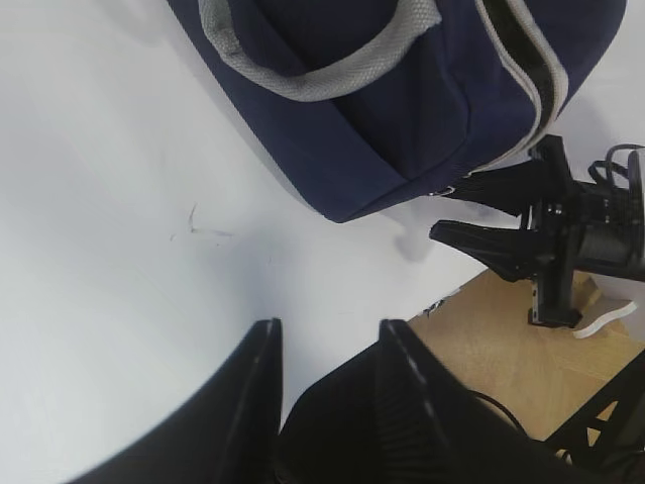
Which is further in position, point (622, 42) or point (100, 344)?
point (622, 42)

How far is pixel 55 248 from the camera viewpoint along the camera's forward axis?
1.107 feet

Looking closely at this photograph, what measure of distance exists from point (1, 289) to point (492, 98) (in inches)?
12.52

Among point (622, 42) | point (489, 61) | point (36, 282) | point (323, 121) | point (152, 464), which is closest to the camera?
point (152, 464)

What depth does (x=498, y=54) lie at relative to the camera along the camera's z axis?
0.22 meters

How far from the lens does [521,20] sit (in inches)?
9.58

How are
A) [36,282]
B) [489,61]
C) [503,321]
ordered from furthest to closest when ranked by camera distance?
[503,321], [36,282], [489,61]

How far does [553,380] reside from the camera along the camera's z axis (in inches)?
57.06

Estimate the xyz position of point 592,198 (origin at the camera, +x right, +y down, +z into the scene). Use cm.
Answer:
(16.0, -2.6, 29.6)

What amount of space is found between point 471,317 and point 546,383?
315 mm

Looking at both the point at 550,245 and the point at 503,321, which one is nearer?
the point at 550,245

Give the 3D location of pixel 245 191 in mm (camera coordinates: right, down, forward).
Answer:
(-59, -39, 380)

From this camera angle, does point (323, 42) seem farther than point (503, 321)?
No

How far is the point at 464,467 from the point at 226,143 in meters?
0.34

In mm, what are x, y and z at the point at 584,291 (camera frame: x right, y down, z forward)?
(790, 148, 1515)

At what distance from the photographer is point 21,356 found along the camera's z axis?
330 millimetres

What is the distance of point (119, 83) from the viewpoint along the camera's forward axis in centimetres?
35.3

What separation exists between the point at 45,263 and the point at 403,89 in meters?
0.26

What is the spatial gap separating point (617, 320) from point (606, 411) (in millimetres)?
1125

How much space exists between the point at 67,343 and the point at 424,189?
0.839 ft

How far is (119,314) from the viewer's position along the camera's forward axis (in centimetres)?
34.9

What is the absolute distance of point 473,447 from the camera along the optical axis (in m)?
0.07

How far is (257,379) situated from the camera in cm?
8.9
